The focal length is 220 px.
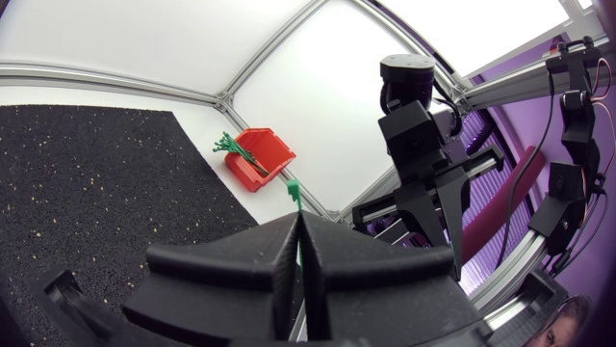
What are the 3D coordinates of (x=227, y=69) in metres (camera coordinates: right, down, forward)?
(-0.288, -0.353, 0.803)

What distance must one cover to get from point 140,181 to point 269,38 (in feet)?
2.521

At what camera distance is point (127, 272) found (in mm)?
185

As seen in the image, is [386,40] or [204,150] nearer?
[204,150]

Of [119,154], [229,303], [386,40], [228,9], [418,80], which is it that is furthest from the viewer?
[386,40]

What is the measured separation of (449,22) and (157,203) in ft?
2.857

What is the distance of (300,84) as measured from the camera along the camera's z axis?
847 millimetres

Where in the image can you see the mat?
[88,183]

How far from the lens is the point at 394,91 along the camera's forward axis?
20.6cm

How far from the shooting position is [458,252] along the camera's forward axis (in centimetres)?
11.9

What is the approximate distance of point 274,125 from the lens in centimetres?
89.1

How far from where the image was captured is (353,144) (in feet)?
2.700

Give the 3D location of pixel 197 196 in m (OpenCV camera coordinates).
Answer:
(-0.209, 0.081, 0.414)

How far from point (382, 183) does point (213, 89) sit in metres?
0.773

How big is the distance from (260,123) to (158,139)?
51.4cm

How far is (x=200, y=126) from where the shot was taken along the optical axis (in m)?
0.661

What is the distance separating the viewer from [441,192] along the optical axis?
0.489 feet

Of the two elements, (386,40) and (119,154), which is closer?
(119,154)
